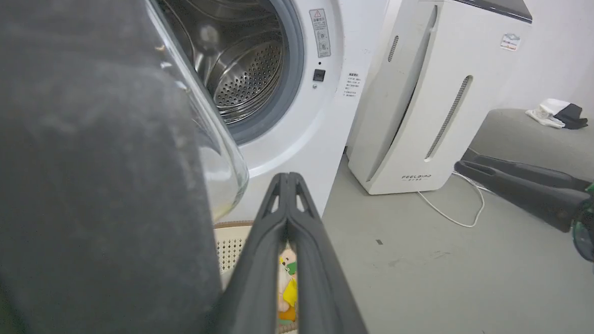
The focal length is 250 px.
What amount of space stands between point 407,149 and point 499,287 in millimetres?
491

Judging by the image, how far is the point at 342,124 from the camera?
52.5 cm

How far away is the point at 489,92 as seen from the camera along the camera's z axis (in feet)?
2.608

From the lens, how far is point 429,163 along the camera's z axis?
910 millimetres

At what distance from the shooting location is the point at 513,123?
1.107m

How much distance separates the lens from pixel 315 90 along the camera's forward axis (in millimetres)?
488

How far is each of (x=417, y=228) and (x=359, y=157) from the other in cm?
35.3

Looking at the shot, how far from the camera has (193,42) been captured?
2.180ft

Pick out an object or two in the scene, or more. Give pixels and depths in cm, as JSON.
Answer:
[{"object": "white appliance", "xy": [405, 106], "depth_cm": 82.1}, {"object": "washing machine", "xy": [324, 141], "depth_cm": 54.3}]

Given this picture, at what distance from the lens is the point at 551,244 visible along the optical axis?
0.914m

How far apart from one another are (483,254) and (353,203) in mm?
459

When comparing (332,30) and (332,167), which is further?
(332,167)

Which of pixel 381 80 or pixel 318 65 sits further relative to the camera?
pixel 381 80

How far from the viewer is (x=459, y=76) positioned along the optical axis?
2.407 ft

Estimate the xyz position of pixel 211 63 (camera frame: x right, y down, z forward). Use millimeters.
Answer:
(-243, -295, 683)

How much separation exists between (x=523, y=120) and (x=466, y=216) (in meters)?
0.555

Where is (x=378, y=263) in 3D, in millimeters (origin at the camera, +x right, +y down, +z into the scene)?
(234, 281, 715)

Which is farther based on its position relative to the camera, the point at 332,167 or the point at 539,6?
the point at 539,6
